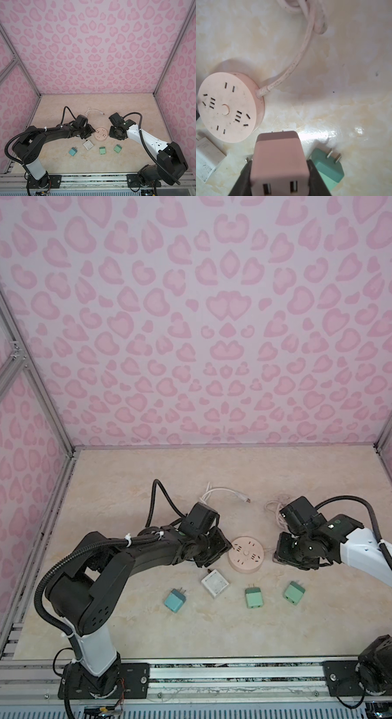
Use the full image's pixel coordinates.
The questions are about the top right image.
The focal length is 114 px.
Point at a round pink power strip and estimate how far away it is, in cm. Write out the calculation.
Location: (229, 105)
Opposite edges: (231, 72), (231, 142)
Span in pixels = 142 − 72 = 70 px
Physical span ≈ 9.9 cm
Depth = focal length × physical span ÷ span in pixels = 114 × 9.9 ÷ 70 = 16.1 cm
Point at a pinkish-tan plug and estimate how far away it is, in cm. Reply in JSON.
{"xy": [278, 151], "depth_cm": 8.5}
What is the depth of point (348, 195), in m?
0.178
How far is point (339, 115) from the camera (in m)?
0.157
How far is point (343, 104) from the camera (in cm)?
15.2
